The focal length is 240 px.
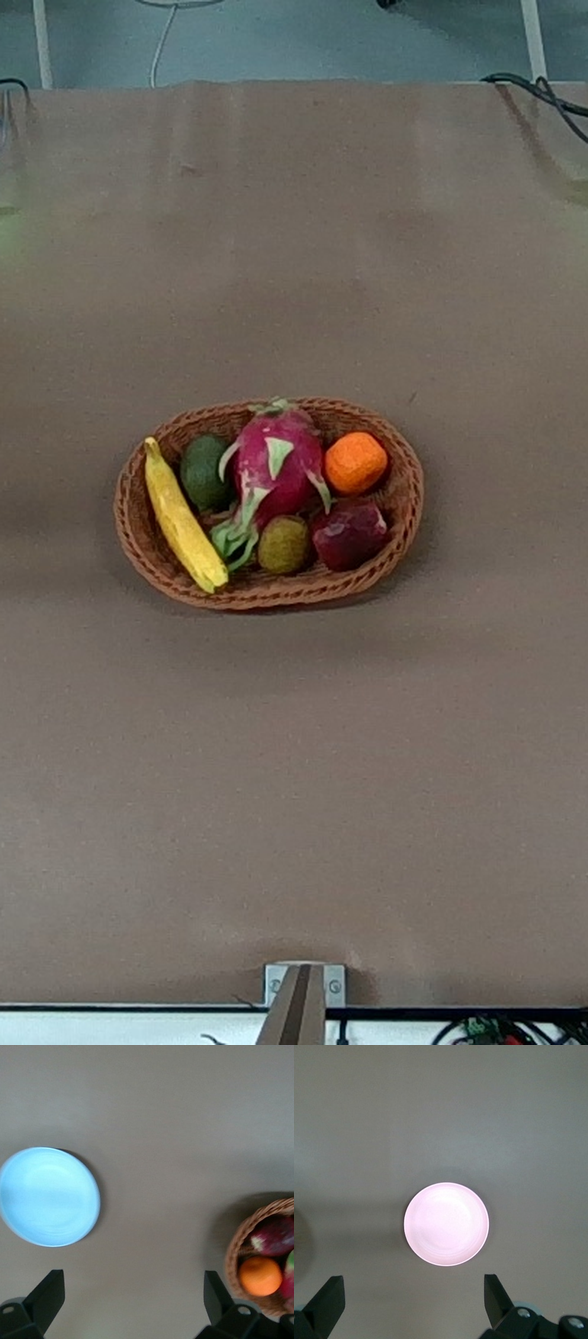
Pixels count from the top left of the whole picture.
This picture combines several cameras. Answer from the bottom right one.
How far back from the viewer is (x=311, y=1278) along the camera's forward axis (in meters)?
0.578

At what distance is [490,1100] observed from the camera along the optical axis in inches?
21.99

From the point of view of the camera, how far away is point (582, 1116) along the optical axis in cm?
56.7

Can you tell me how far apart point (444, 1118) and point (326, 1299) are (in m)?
0.500

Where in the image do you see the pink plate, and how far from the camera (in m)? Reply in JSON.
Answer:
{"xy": [446, 1223], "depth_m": 0.568}

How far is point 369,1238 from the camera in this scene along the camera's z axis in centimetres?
57.4

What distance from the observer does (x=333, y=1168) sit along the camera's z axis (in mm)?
559

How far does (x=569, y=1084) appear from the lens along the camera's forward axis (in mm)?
561

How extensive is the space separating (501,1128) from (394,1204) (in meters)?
0.313

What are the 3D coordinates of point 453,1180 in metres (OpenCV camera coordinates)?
(0.029, -0.027, 0.569)

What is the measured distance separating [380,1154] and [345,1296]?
0.369 m

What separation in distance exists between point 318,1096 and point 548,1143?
557mm

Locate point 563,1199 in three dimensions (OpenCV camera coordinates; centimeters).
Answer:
(29.5, 1.7, 58.0)

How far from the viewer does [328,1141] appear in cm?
55.4

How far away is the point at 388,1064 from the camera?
1.791ft
